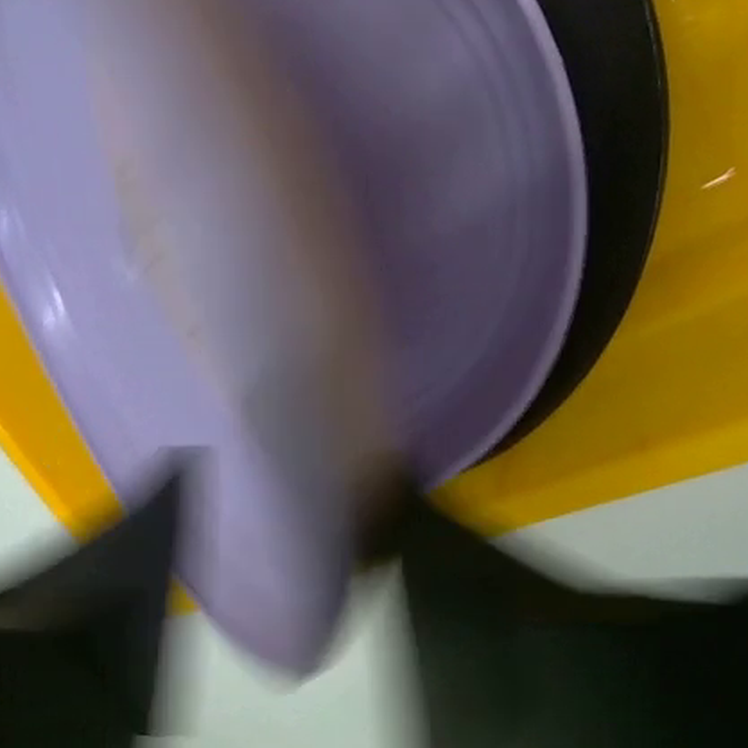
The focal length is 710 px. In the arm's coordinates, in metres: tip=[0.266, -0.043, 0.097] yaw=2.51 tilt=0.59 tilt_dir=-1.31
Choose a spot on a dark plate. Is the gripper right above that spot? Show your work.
Dark plate: at (605, 117)
Where the gripper would land: (443, 280)
Offset right in the picture ~ 0.043 m
Offset up in the picture ~ 0.063 m
Picture right, in the arm's axes = (cos(yaw), sin(yaw)) = (cos(2.51), sin(2.51)) = (-0.807, 0.590)
Picture up, in the arm's axes = (-sin(yaw), cos(yaw)) = (-0.590, -0.807)
Move = offset right * picture right + offset up * picture up = 0.043 * (-0.807, 0.590) + 0.063 * (-0.590, -0.807) = (-0.072, -0.025) m
Goal = tip + move = (0.266, -0.043) + (-0.072, -0.025) = (0.194, -0.068) m
Distance to move = sqrt((-0.072)**2 + (-0.025)**2) = 0.076 m
Lined up (within 0.02 m)? 0.076 >= 0.02, so no
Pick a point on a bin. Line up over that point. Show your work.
Bin: at (736, 278)
Where the gripper would land: (443, 280)
Offset right in the picture ~ 0.083 m
Offset up in the picture ~ 0.015 m
Picture right, in the arm's axes = (cos(yaw), sin(yaw)) = (cos(2.51), sin(2.51)) = (-0.807, 0.590)
Picture up, in the arm's axes = (-sin(yaw), cos(yaw)) = (-0.590, -0.807)
Move = offset right * picture right + offset up * picture up = 0.083 * (-0.807, 0.590) + 0.015 * (-0.590, -0.807) = (-0.076, 0.037) m
Goal = tip + move = (0.266, -0.043) + (-0.076, 0.037) = (0.190, -0.006) m
Distance to move = sqrt((-0.076)**2 + 0.037**2) = 0.085 m
Lined up to begin with (within 0.02 m)? 0.085 >= 0.02, so no
